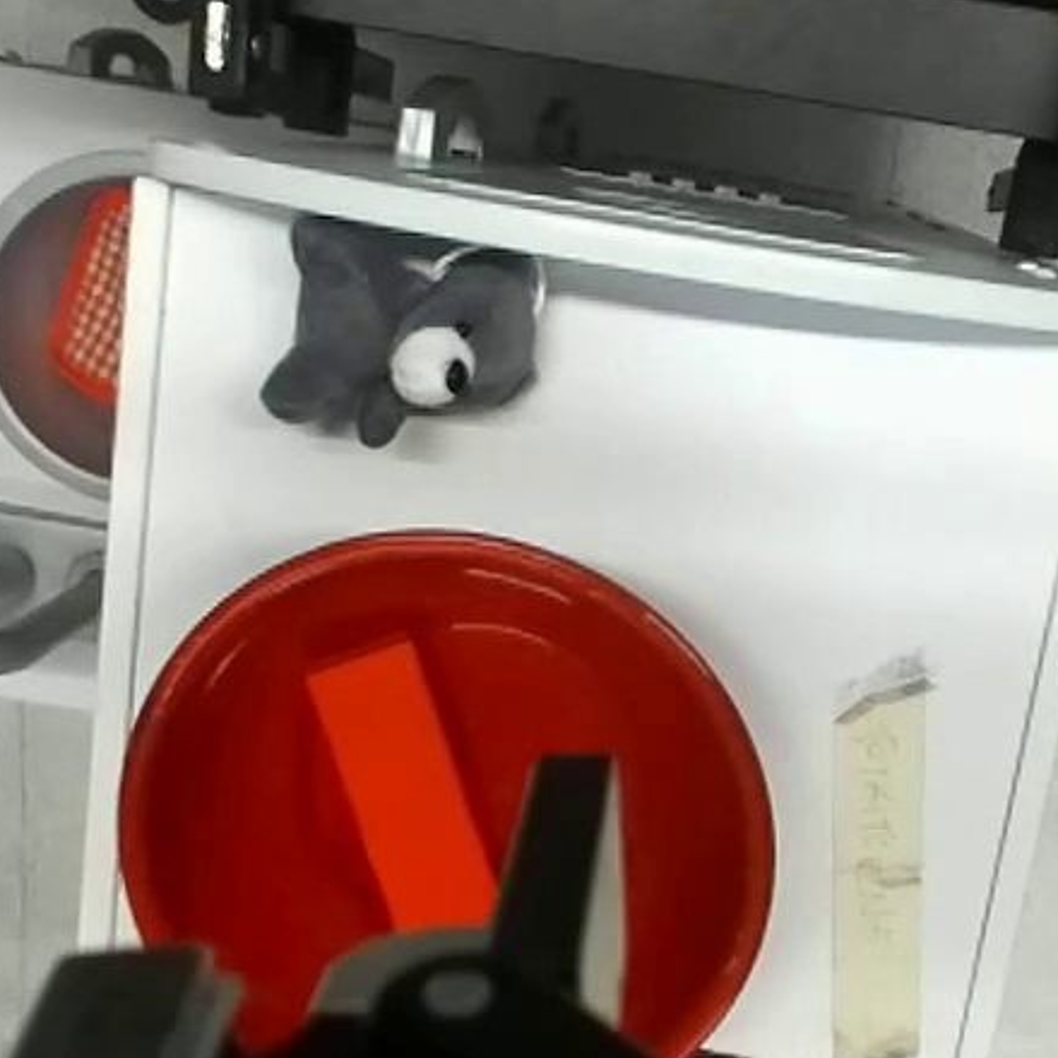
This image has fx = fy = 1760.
Can you estimate how wide the grey plush toy @ 412,347 actually is? In meters, please. Answer: 0.055 metres.
From the camera, how far is the grey plush toy @ 412,347? In meters, please. Answer: 0.405 metres.
Please tell me the depth of the red bowl @ 561,672 as seen from the camera. In meters, please. Answer: 0.460 metres.
